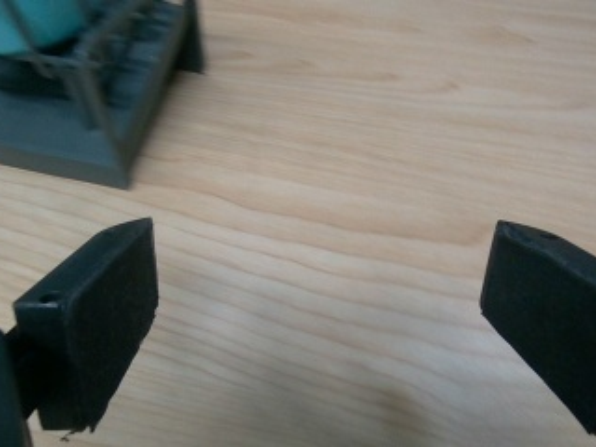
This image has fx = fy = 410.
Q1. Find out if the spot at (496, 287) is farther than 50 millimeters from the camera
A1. yep

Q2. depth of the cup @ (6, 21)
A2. Around 133 millimeters.

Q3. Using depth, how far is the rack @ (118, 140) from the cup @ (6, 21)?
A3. Somewhere around 53 millimeters.

